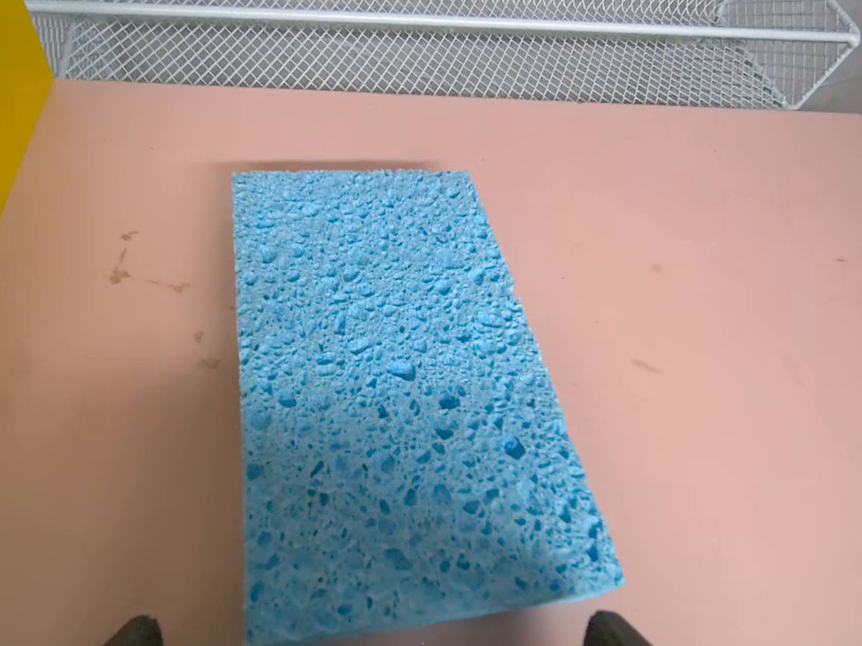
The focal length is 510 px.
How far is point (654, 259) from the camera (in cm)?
17.2
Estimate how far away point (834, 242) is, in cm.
18.5
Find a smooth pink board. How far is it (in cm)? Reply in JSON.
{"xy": [825, 355], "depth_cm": 15.7}
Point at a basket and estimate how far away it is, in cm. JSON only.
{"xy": [576, 0], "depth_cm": 34.1}
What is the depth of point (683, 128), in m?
0.21
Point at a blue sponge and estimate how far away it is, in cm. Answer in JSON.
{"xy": [418, 502], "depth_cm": 10.4}
